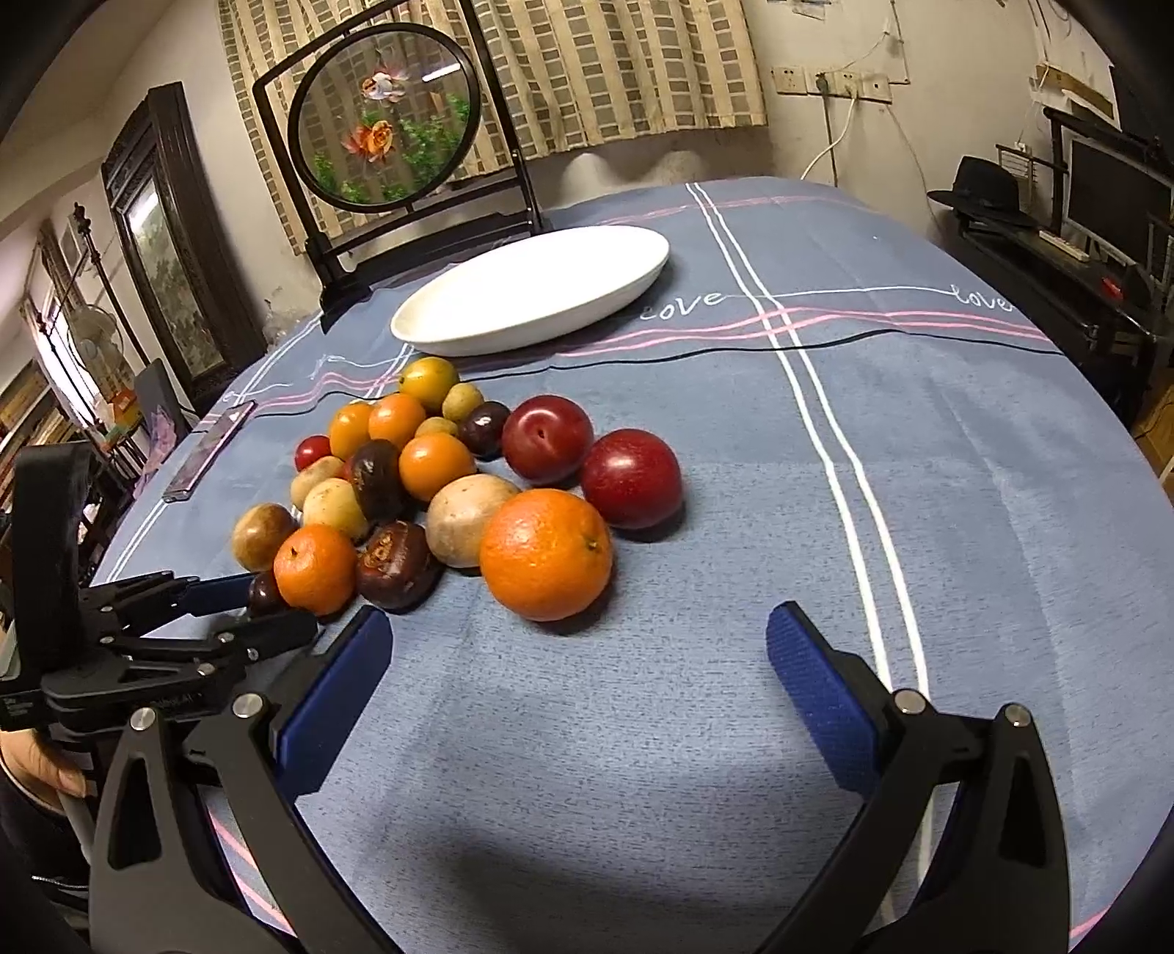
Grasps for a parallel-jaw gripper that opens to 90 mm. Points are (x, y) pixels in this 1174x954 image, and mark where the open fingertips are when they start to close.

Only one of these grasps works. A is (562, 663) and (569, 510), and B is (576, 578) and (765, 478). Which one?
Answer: A

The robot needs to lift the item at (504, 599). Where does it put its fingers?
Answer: [[478, 622], [639, 532]]

